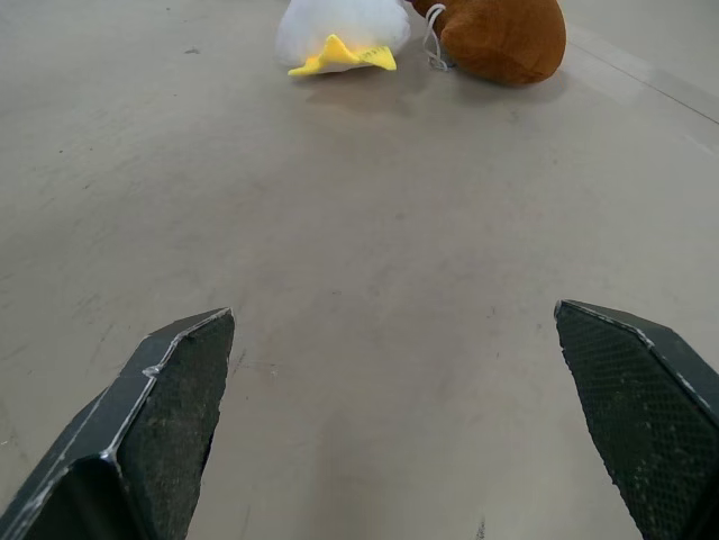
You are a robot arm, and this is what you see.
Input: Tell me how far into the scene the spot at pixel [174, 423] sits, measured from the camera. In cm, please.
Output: 7.0 centimetres
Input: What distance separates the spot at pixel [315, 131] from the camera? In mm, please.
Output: 225 millimetres
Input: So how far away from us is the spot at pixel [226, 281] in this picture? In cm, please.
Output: 16.9 centimetres
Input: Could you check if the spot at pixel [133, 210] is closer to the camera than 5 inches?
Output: No
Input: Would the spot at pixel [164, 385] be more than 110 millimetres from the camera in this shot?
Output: No
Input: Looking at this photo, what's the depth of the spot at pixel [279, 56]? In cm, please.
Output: 25.0 centimetres
